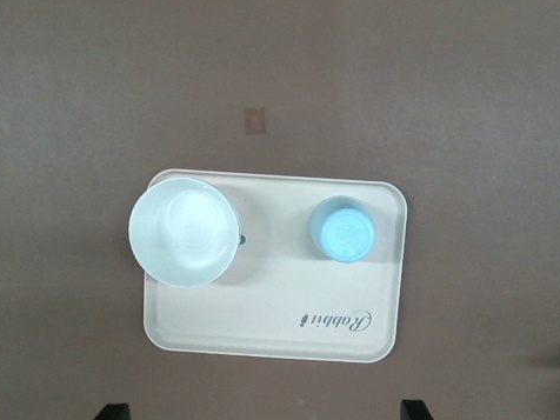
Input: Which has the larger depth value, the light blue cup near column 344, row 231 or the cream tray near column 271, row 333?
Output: cream tray
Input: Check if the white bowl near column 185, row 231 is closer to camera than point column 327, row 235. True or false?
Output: false
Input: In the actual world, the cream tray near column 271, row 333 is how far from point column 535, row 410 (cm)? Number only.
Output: 35.0
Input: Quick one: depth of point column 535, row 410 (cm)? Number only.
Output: 54.8
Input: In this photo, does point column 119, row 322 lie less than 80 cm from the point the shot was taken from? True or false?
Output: true
